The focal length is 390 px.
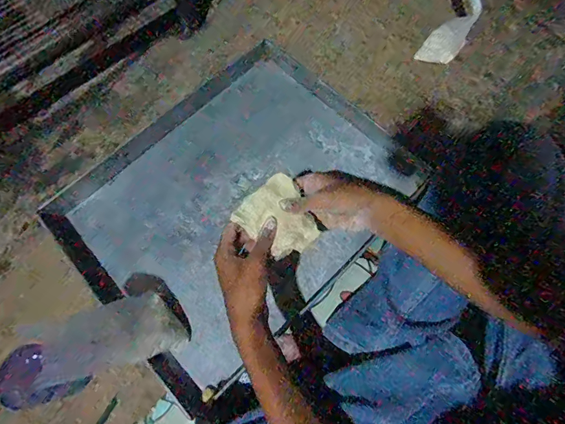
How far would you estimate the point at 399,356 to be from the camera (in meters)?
0.493

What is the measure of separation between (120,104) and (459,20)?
0.644 meters

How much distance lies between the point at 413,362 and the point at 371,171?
321 millimetres

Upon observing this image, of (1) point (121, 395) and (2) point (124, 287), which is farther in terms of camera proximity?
(2) point (124, 287)

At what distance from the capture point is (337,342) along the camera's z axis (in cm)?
52.5

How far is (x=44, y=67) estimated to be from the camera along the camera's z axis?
688 mm

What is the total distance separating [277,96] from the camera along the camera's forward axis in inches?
28.58

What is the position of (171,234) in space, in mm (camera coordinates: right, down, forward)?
(-184, 37, 654)

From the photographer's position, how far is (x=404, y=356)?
1.614ft

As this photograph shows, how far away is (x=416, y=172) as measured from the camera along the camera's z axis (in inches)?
25.88

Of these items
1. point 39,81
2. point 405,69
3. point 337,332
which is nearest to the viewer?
point 337,332

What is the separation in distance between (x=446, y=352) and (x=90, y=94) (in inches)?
28.30

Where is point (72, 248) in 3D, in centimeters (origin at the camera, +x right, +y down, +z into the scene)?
(-34.3, 5.9, 64.4)

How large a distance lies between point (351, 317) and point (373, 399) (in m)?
0.104

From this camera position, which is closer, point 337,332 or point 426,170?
point 337,332

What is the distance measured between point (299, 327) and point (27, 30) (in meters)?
0.662

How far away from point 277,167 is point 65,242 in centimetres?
37.2

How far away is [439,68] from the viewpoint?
2.433 ft

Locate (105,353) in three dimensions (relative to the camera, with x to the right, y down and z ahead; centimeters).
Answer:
(-25.9, 20.6, 57.7)

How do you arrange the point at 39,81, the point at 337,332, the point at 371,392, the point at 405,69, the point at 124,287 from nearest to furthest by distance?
the point at 371,392 → the point at 337,332 → the point at 124,287 → the point at 39,81 → the point at 405,69

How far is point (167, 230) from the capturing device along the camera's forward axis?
65.6cm

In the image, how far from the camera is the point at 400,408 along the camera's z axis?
0.461 meters

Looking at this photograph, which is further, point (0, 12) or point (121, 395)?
point (0, 12)
